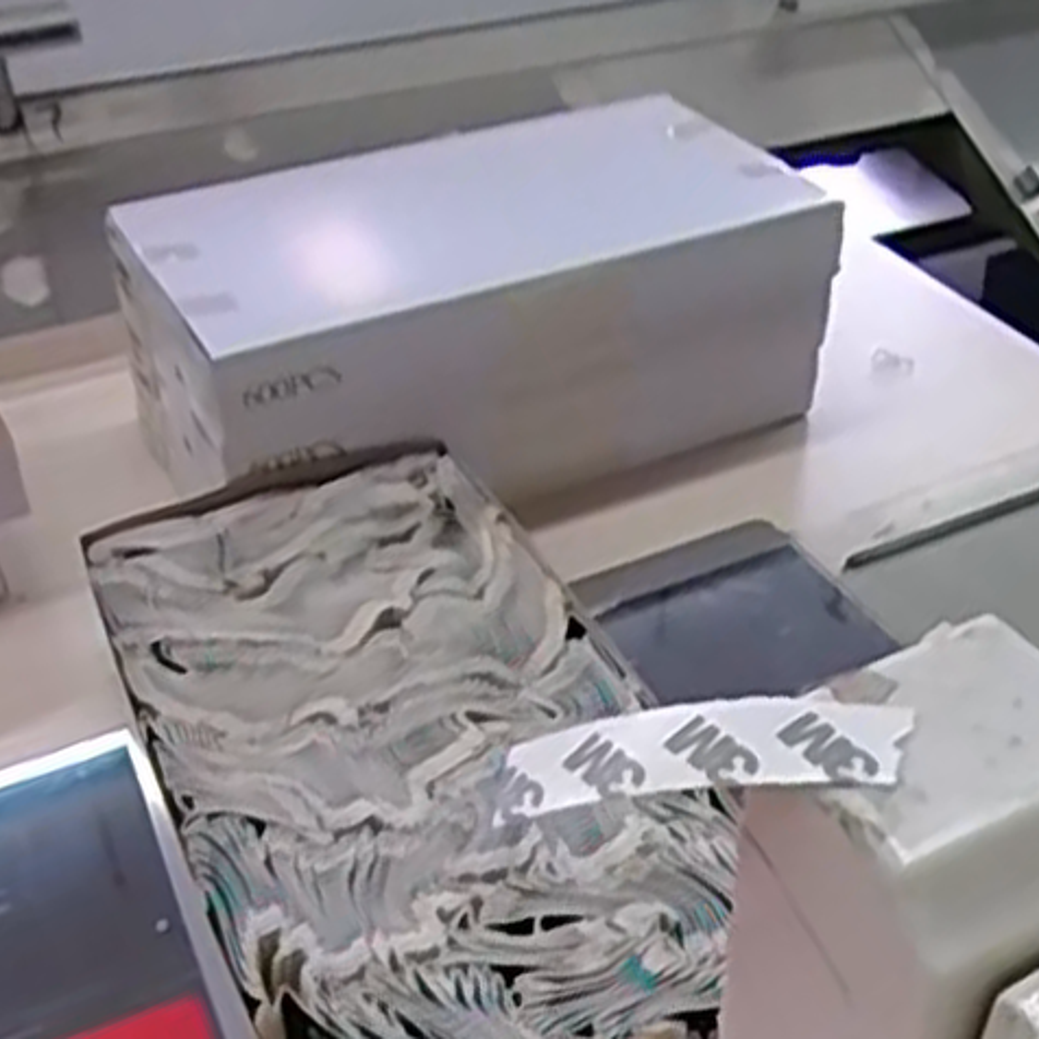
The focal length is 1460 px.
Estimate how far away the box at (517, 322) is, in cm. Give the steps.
Edges: (133, 387), (841, 239)
Physical span ≈ 35.5 cm
Apparent span = √((841 − 133)² + (387 − 239)²) = 723 px
Depth = focal length × physical span ÷ apparent span = 1460 × 35.5 ÷ 723 = 71.7 cm
